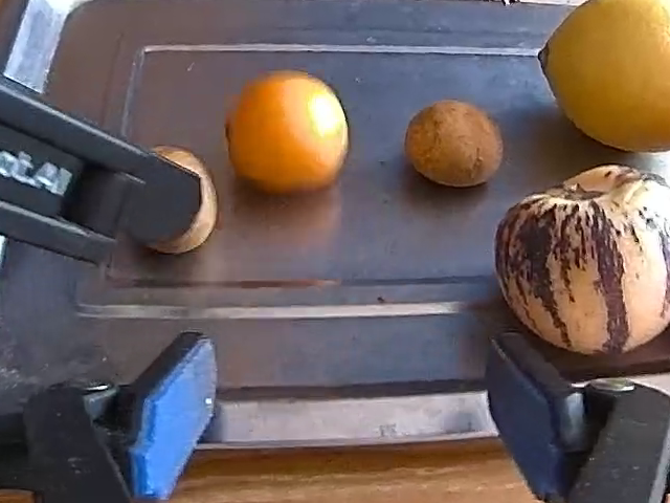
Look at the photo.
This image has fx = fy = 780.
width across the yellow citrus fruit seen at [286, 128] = 0.04m
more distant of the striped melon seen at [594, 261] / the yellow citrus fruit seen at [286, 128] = the yellow citrus fruit
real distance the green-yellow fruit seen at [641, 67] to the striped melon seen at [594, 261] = 0.08m
